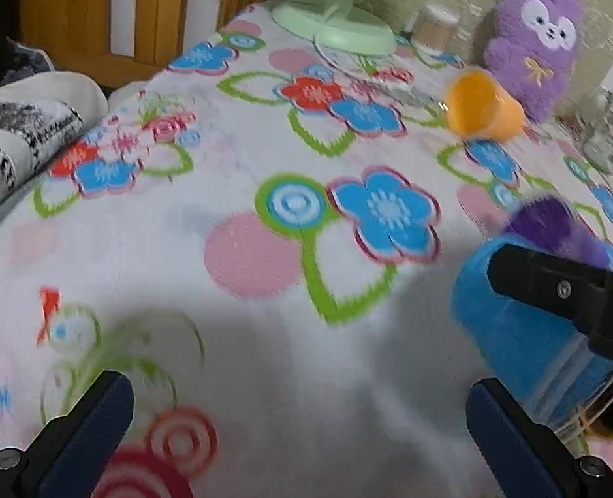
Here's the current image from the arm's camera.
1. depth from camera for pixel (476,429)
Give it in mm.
100
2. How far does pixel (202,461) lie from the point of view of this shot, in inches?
5.8
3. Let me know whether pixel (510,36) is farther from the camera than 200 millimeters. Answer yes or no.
Yes.
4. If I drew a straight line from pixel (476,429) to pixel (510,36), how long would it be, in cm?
54.7
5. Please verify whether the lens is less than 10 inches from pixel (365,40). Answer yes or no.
No.
